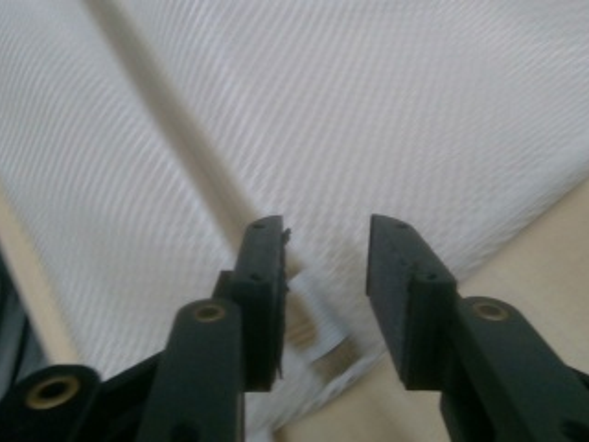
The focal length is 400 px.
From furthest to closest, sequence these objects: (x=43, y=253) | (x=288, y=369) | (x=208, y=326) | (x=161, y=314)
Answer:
(x=43, y=253) > (x=161, y=314) > (x=288, y=369) > (x=208, y=326)

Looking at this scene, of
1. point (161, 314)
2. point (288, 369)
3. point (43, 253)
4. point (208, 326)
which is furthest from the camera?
point (43, 253)

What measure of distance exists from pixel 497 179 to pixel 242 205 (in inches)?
3.80

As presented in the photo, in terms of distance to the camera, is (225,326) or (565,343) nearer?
(225,326)

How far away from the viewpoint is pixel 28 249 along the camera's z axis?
17.2 centimetres

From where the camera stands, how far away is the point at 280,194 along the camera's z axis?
0.510ft

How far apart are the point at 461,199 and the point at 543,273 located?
37 mm

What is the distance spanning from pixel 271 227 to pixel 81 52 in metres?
0.161

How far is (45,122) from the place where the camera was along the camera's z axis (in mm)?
187

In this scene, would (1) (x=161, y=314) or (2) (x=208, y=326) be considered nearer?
(2) (x=208, y=326)

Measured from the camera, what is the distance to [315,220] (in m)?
0.146

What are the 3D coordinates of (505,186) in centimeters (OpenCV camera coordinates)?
(7.6, -1.2, 14.5)

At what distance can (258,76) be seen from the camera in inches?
6.87

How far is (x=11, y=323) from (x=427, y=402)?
0.242 metres

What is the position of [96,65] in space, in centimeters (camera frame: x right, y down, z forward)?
(-9.5, -7.5, 19.1)

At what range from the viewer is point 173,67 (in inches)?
7.32

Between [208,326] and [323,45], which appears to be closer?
[208,326]

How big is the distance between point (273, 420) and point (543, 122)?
14.4 cm

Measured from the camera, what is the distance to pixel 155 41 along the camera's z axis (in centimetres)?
19.2

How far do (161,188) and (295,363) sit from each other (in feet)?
0.287

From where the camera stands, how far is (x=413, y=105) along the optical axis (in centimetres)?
16.2

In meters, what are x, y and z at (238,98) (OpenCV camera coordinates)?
(-0.024, -0.053, 0.173)

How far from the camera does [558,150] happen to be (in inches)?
5.76
